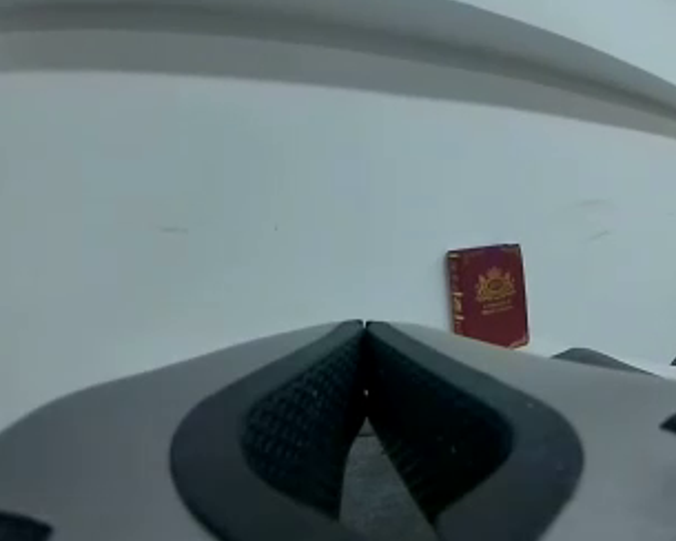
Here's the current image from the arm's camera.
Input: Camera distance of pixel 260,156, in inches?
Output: 23.0in
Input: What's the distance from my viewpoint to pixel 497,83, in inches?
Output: 28.8in
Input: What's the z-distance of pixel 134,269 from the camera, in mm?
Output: 544mm
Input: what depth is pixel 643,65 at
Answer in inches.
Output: 29.3in
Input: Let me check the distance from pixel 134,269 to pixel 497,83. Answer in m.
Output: 0.937m
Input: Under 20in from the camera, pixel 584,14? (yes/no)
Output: no
